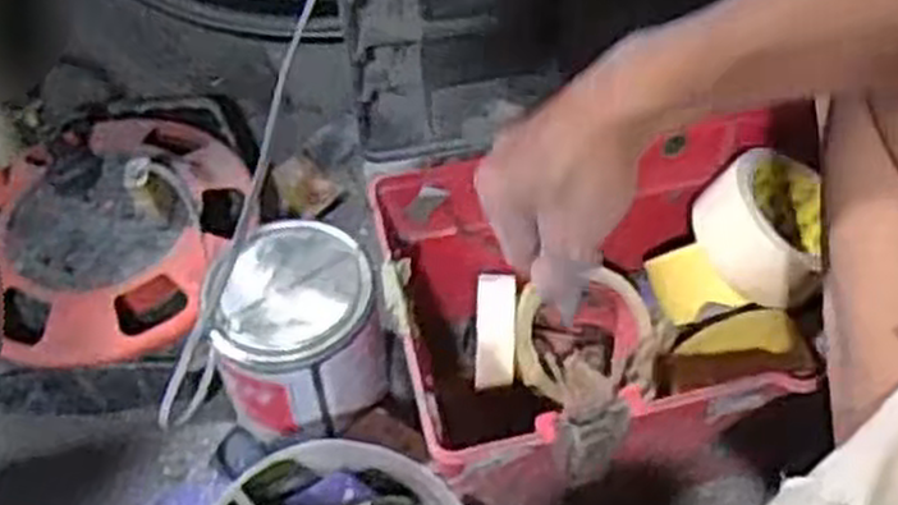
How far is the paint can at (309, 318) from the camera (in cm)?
65.9
